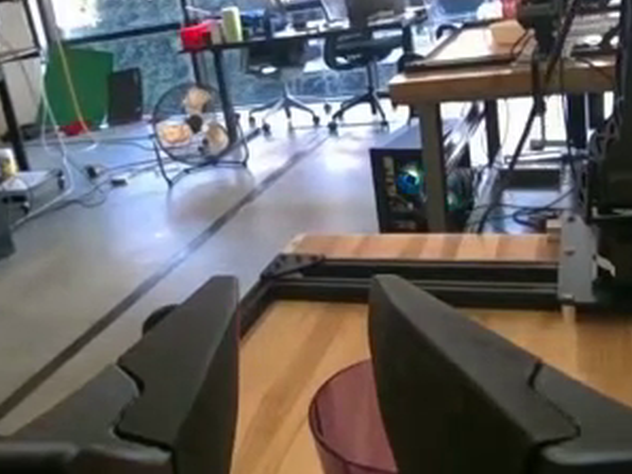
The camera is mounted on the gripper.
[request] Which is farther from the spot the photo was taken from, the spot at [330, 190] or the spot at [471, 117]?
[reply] the spot at [330, 190]
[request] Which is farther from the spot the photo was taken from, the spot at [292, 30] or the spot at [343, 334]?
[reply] the spot at [292, 30]
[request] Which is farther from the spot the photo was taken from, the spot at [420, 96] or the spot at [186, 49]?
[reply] the spot at [186, 49]
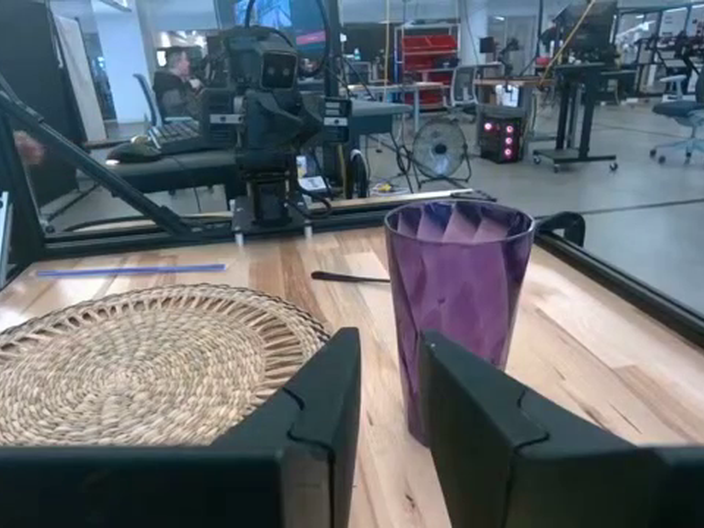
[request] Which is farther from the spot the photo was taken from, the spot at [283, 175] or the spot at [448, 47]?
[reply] the spot at [448, 47]
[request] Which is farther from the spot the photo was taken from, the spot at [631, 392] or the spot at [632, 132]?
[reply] the spot at [632, 132]
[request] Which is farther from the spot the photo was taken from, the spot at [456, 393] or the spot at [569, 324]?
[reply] the spot at [569, 324]
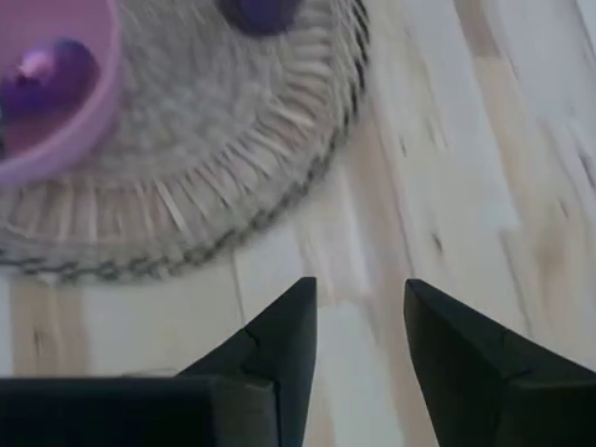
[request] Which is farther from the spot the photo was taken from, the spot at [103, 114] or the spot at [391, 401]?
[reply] the spot at [391, 401]
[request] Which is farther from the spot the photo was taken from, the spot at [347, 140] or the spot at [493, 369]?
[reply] the spot at [347, 140]
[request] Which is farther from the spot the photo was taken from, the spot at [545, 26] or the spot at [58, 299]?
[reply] the spot at [545, 26]
